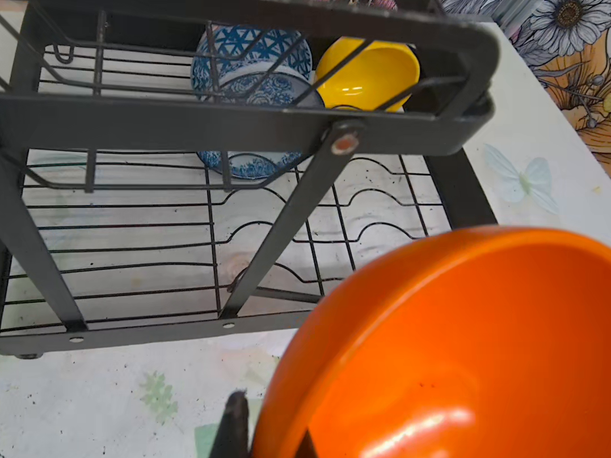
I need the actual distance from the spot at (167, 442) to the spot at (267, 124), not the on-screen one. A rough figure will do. 25 cm
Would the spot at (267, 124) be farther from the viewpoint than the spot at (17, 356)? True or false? False
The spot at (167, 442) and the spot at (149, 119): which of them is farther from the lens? The spot at (167, 442)
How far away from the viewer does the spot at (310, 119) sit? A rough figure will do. 10 cm
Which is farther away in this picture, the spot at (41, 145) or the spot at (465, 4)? The spot at (465, 4)
